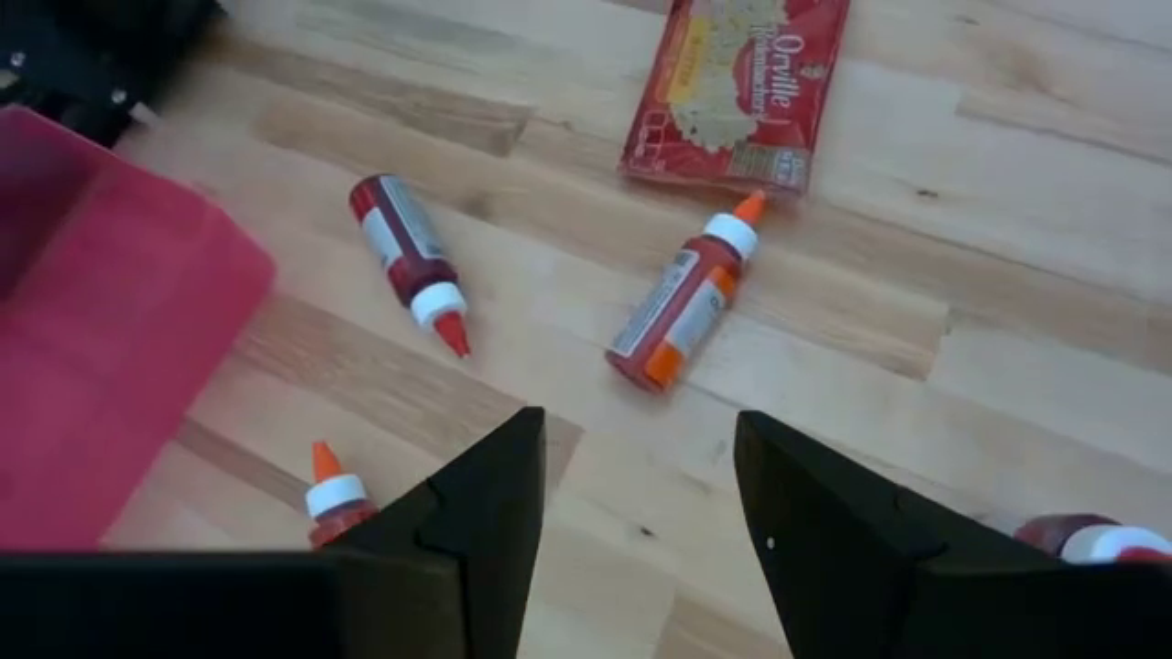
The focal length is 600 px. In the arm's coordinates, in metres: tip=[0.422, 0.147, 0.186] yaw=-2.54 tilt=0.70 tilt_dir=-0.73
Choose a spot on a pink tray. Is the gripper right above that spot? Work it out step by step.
Pink tray: at (101, 312)
Where the gripper would land: (687, 493)
Gap right in the image ≈ -0.369 m
Gap up in the image ≈ 0.115 m
Image right, in the arm's axes = (cos(yaw), sin(yaw)) = (cos(-2.54), sin(-2.54)) = (-0.824, -0.566)
Image up, in the arm's axes = (-sin(yaw), cos(yaw)) = (0.566, -0.824)
Move = gap right × image right + gap up × image up = -0.369 × (-0.824, -0.566) + 0.115 × (0.566, -0.824) = (0.369, 0.114) m
Goal = tip + move = (0.422, 0.147) + (0.369, 0.114) = (0.791, 0.261) m
Distance to move = √(0.369² + 0.114²) = 0.386 m
Lined up (within 0.02 m)? 0.386 ≥ 0.02, so no
